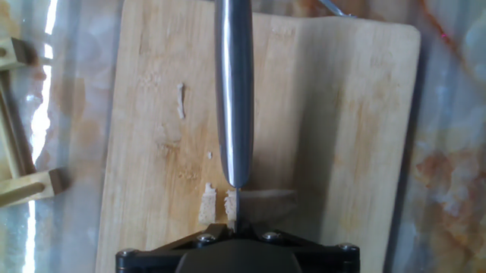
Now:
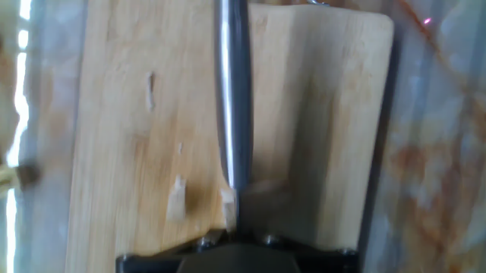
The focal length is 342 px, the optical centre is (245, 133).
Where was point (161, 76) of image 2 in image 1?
[191, 88]
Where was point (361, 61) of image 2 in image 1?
[389, 70]
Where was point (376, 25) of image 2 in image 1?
[403, 35]
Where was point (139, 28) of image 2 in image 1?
[171, 40]
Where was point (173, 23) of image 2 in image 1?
[204, 35]
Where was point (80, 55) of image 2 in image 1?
[113, 67]
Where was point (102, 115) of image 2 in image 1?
[134, 125]
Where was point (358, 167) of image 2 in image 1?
[386, 175]
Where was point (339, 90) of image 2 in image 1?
[367, 99]
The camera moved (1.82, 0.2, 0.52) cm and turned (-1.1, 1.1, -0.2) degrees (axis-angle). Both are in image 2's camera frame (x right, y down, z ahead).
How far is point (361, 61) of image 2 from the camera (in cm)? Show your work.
Match in image 1: (389, 70)
Lens distortion: small
Without the rotation = (389, 70) rotated by (1.1, -1.1, 0.2) degrees = (382, 64)
Parallax in x = 382 - 361 = 21 px
Pixels from centre = 382 - 245 = 137 px
Depth = (focal length * move right - pixels from centre * move ahead) / parallax = (342 * 1.82 - 137 * 0.52) / 21 = (622.44 - 71.24) / 21 = 551.2 / 21 = 26.2 cm
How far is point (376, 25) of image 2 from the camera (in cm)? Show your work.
Match in image 1: (403, 35)
Lens distortion: small
Without the rotation = (403, 35) rotated by (1.1, -1.1, 0.2) degrees = (396, 29)
Parallax in x = 396 - 376 = 20 px
Pixels from centre = 396 - 245 = 151 px
Depth = (focal length * move right - pixels from centre * move ahead) / parallax = (342 * 1.82 - 151 * 0.52) / 20 = (622.44 - 78.52) / 20 = 543.92 / 20 = 27.2 cm
